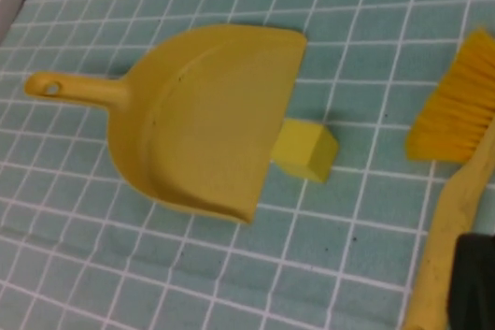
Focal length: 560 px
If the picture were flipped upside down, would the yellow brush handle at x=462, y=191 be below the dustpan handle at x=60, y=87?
no

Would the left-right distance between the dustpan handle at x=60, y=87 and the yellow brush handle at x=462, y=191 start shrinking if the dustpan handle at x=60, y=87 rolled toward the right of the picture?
yes

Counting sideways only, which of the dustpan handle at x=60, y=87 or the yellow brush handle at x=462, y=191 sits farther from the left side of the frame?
the yellow brush handle

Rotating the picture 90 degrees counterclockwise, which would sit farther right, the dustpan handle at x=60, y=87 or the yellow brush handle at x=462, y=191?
the yellow brush handle

